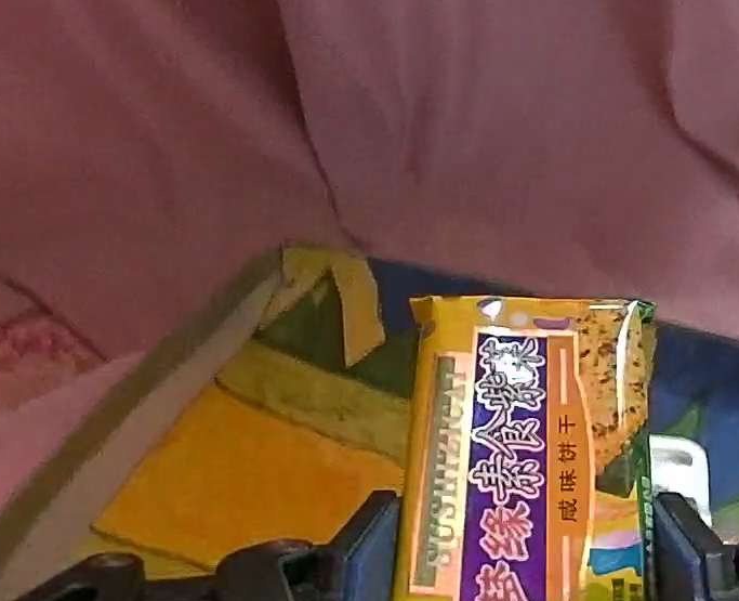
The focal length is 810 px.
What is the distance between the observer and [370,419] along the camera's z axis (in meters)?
0.323

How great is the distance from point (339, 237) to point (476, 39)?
14.3cm

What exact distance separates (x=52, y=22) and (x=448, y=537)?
353 mm

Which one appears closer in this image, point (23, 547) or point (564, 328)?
point (564, 328)

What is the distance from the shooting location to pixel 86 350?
36.7 centimetres

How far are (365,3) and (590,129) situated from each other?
0.155 meters

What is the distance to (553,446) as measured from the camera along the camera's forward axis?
14.3 cm

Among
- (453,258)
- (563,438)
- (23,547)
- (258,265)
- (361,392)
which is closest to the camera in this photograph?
(563,438)

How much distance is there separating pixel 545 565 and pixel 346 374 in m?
0.223

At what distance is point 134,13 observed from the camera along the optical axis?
395 millimetres

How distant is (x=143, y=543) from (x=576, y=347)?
18.4cm

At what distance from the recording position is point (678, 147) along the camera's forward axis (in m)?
0.450

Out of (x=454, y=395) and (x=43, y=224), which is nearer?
(x=454, y=395)

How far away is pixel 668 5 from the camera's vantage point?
40.9 cm

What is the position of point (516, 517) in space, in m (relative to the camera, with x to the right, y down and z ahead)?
(0.025, 0.037, 0.133)

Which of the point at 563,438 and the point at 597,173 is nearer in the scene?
the point at 563,438

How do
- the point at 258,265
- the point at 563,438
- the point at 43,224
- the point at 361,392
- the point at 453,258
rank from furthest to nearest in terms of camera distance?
the point at 453,258
the point at 43,224
the point at 258,265
the point at 361,392
the point at 563,438

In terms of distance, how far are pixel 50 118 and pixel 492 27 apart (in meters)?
0.255

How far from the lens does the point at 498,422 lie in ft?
0.487

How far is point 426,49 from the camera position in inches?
17.85

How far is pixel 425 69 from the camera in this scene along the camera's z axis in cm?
46.0

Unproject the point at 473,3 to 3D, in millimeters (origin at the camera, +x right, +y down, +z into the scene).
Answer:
(56, -173, 445)

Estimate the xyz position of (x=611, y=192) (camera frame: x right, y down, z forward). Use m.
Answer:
(0.143, -0.065, 0.459)
